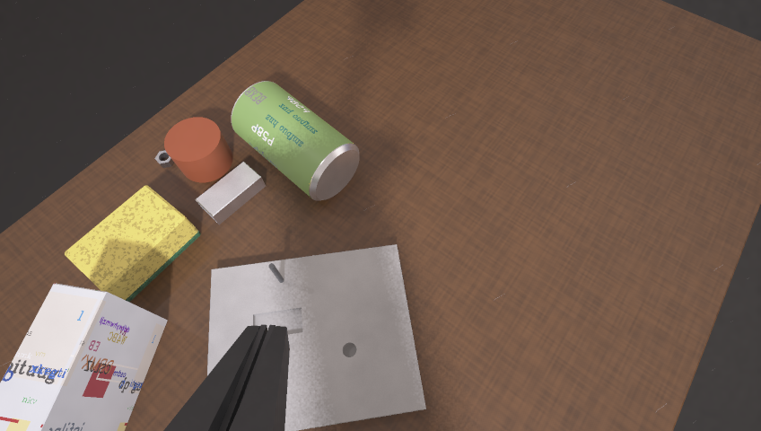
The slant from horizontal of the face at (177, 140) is 0 deg.
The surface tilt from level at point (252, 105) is 21 deg.
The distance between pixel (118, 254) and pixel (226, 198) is 4 inches.
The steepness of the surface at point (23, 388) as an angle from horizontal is 0 deg.
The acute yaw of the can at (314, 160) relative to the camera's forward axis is 48 deg.
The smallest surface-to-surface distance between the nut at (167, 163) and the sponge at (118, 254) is 2 inches.
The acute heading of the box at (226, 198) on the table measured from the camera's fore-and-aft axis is 41 deg.
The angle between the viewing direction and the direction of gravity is 27 deg.
